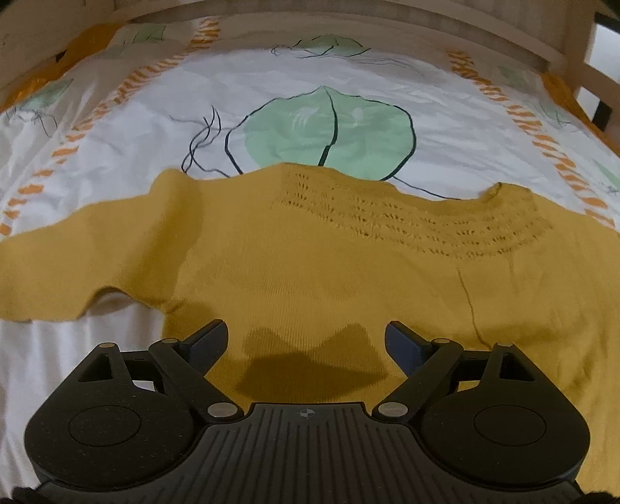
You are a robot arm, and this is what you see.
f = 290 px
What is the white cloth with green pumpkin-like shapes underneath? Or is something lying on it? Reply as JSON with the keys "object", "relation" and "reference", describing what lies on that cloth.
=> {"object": "mustard-coloured garment", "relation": "on", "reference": "white cloth with green pumpkin-like shapes"}
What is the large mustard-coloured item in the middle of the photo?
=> It is a piece of clothing that looks like a sweater or top.
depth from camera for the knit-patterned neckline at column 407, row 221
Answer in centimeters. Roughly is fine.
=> around 22 centimeters
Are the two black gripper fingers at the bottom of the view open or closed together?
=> The gripper fingers are open, with a gap between them.
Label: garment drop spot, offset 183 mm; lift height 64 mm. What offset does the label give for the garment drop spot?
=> The label gives an offset of 183 mm for the garment drop spot.
